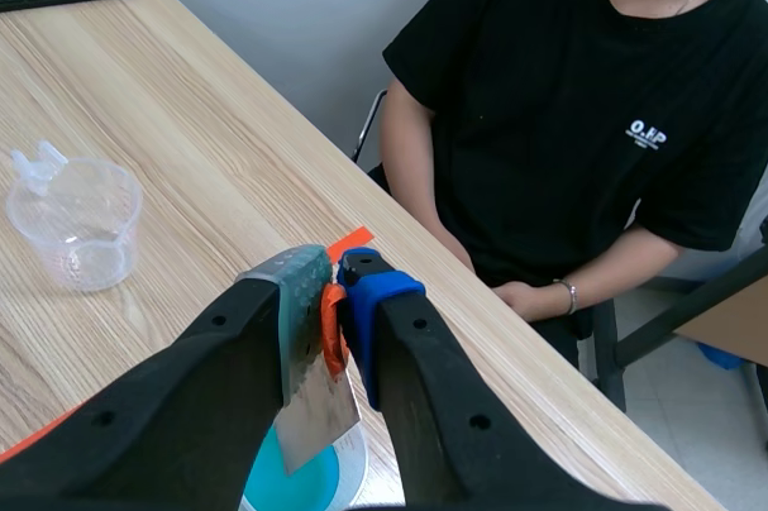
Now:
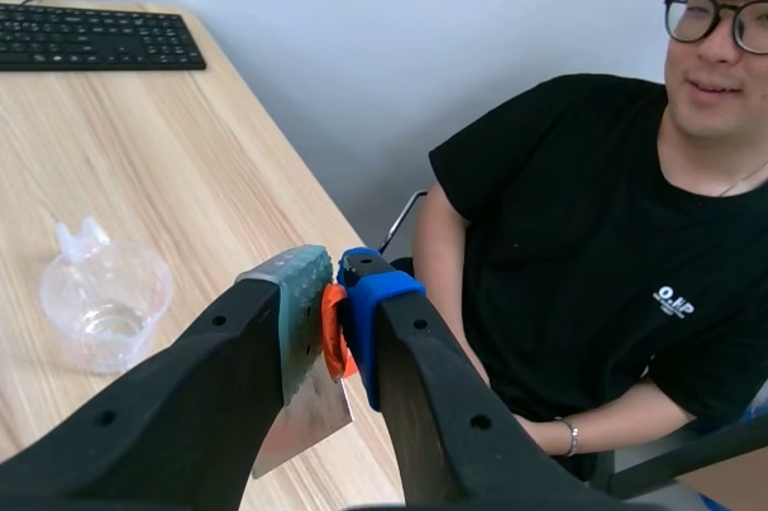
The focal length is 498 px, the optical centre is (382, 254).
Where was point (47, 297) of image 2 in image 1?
[18, 219]
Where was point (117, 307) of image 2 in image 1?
[94, 232]
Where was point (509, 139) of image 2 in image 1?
[460, 12]
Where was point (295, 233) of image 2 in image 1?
[260, 141]
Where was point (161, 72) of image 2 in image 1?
[89, 2]
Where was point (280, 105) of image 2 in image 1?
[225, 27]
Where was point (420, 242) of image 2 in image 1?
[387, 138]
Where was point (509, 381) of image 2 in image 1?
[493, 255]
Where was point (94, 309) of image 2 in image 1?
[71, 235]
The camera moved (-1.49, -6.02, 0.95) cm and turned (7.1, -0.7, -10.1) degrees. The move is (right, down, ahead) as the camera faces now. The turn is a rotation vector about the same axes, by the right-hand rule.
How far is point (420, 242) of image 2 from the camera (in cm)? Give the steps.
Match in image 1: (387, 138)
Lens distortion: small
Corrected for the turn = (387, 138) rotated by (-7.1, 0.7, 10.1) degrees = (407, 204)
Shift in y = 204 - 242 = -38 px
Pixels from centre = 204 - 254 = -50 px
Depth = (focal length * move down - pixels from centre * move ahead) / shift = (498 * (-6.02) - (-50) * 0.95) / (-38) = (-2997.96 - (-47.5)) / (-38) = -2950.46 / (-38) = 77.6 cm
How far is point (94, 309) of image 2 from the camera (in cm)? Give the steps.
Match in image 1: (71, 235)
Lens distortion: small
Corrected for the turn = (71, 235) rotated by (-7.1, 0.7, 10.1) degrees = (83, 243)
Shift in y = 243 - 309 = -66 px
Pixels from centre = 243 - 254 = -11 px
Depth = (focal length * move down - pixels from centre * move ahead) / shift = (498 * (-6.02) - (-11) * 0.95) / (-66) = (-2997.96 - (-10.45)) / (-66) = -2987.51 / (-66) = 45.3 cm
